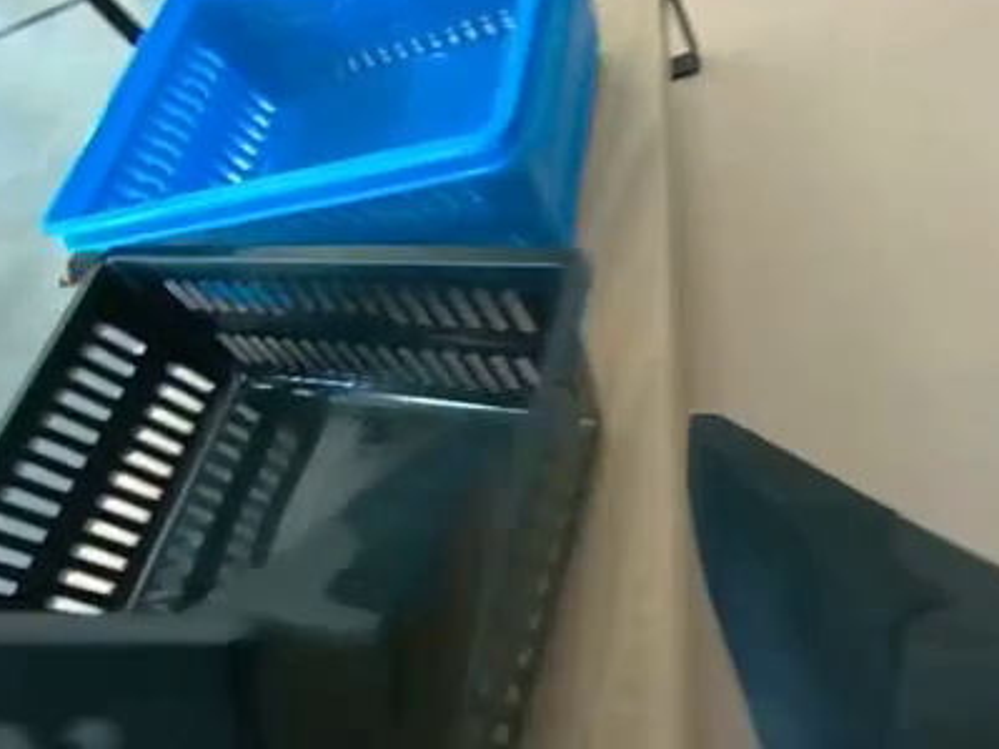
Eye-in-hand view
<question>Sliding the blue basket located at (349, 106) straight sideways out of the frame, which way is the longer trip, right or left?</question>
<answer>right</answer>
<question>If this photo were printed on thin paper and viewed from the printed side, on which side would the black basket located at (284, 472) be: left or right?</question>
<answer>left</answer>
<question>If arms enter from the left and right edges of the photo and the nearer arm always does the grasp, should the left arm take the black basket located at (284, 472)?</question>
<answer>yes</answer>
